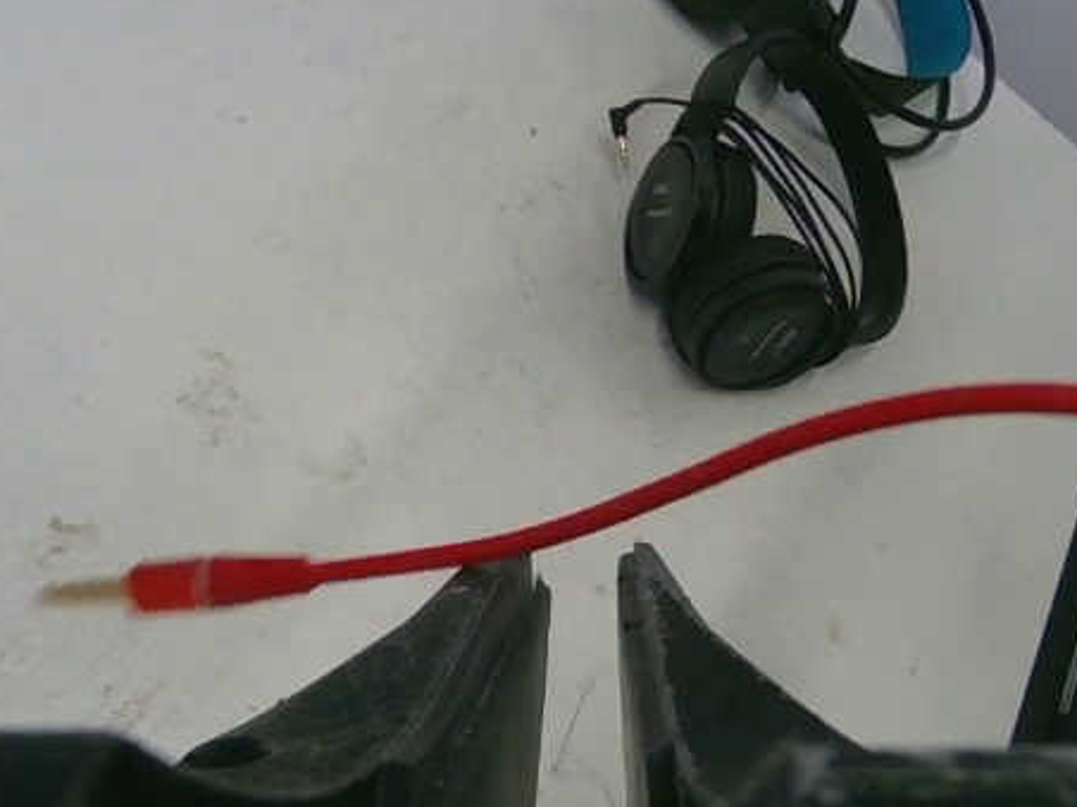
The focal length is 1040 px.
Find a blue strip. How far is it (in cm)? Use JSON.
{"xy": [932, 13], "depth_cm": 61.7}
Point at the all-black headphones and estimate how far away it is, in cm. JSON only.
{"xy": [766, 298], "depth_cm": 41.7}
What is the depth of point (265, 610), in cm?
34.6
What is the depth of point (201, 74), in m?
0.42
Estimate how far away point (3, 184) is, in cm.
36.6
